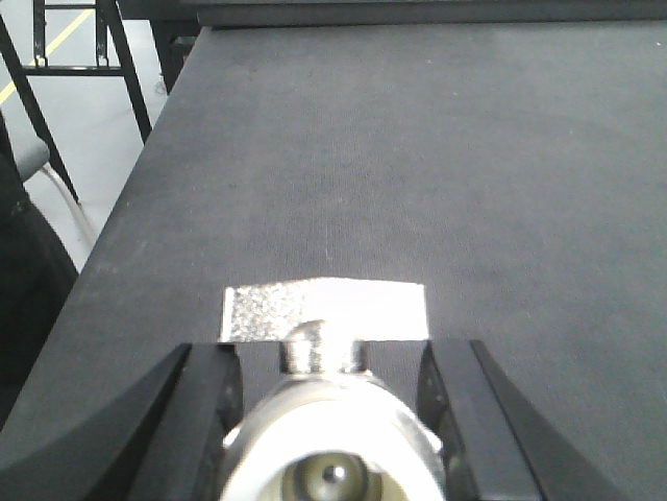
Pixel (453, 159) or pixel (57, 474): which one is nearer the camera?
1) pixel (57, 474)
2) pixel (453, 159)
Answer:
1
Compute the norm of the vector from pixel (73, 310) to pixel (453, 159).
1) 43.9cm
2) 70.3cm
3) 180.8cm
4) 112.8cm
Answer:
1
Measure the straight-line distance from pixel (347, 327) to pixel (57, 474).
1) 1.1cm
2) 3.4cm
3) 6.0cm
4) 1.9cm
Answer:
3
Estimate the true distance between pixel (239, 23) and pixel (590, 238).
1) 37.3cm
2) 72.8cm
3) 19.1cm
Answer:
2
